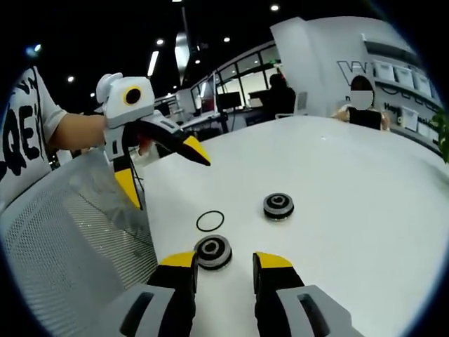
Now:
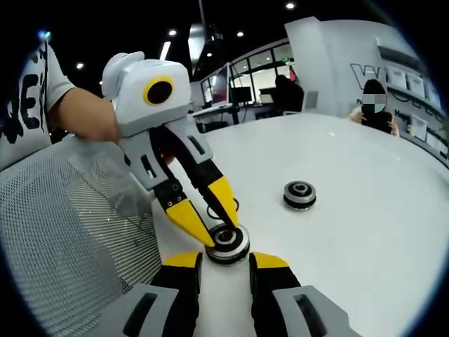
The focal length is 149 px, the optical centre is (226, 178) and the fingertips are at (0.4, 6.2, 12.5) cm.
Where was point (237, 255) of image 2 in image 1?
[222, 262]
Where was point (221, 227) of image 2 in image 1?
[207, 239]
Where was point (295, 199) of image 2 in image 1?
[273, 211]
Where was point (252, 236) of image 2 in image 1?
[234, 245]
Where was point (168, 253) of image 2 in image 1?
[164, 254]
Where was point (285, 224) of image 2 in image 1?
[264, 233]
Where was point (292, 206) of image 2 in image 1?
[271, 217]
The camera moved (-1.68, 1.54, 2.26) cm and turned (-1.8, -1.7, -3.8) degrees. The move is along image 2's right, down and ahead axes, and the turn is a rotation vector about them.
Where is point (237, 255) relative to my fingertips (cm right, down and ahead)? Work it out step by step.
In image 1: (222, 262)
Lens distortion: too large to triangulate
Depth by eye ≈ 11.5 cm
Right of the camera ≈ 1.0 cm
Down from the camera ≈ 6.6 cm
Offset = (right, down, depth) − fingertips = (1.0, 6.6, 11.5) − (0.4, 6.2, 12.5) = (0.6, 0.4, -1.0) cm
Would closing now pinch that exact spot? yes
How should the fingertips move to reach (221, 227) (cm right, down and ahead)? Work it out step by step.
In image 1: (207, 239)
Lens distortion: too large to triangulate
Depth by eye ≈ 13.9 cm
Right of the camera ≈ -0.5 cm
Down from the camera ≈ 4.8 cm
Offset = (right, down, depth) − fingertips = (-0.5, 4.8, 13.9) − (0.4, 6.2, 12.5) = (-0.9, -1.4, 1.4) cm
Would closing now pinch that exact spot? maybe
